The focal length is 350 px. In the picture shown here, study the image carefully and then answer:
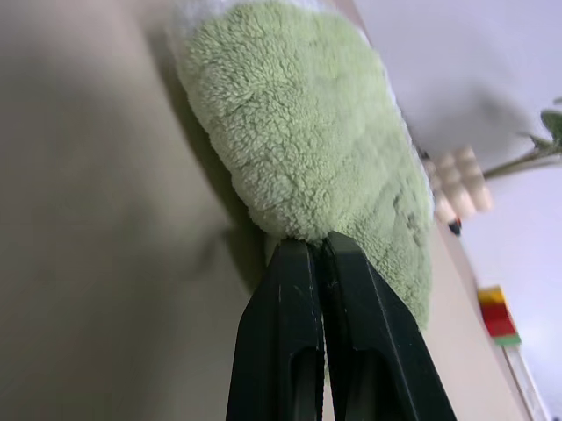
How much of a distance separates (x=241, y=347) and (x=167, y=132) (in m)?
0.066

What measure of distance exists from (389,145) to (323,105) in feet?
0.220

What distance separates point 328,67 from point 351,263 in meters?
0.080

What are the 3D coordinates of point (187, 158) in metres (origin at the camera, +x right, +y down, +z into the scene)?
(-0.028, -0.016, 0.102)

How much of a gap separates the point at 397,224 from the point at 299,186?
6.4 cm

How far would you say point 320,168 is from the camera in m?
0.093

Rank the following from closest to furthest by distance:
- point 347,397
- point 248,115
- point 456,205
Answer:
1. point 347,397
2. point 248,115
3. point 456,205

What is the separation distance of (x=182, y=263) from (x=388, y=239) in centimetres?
7.2

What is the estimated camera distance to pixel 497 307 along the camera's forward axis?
1.907 ft

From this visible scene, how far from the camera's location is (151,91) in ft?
0.326

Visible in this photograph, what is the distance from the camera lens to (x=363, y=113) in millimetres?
143

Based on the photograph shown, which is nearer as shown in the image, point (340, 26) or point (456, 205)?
point (340, 26)

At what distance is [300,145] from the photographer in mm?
90

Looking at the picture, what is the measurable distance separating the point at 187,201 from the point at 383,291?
0.058m

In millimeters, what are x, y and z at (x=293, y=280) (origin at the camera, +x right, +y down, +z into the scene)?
(2, 13, 69)

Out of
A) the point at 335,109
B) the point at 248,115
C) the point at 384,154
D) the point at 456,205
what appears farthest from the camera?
the point at 456,205

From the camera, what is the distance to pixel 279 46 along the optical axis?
9.2cm

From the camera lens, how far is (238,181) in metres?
0.089

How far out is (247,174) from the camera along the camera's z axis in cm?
8.6

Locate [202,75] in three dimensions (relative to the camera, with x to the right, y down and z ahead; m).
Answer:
(-0.020, -0.034, 0.085)

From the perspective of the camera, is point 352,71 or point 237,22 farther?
point 352,71

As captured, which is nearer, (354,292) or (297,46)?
(354,292)

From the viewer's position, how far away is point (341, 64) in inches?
5.37
